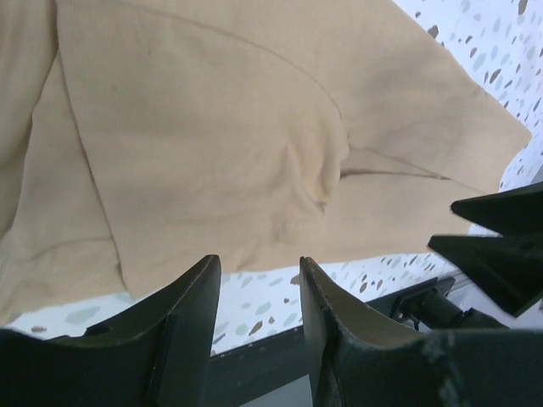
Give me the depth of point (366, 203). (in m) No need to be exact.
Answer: 0.36 m.
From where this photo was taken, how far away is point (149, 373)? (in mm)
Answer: 62 mm, roughly.
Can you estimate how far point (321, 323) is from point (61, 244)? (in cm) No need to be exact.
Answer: Around 18 cm.
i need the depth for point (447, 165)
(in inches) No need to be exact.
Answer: 17 in or so.
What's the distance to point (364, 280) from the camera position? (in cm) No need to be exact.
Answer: Somewhere near 45 cm.
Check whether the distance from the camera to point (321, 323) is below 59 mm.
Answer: No.
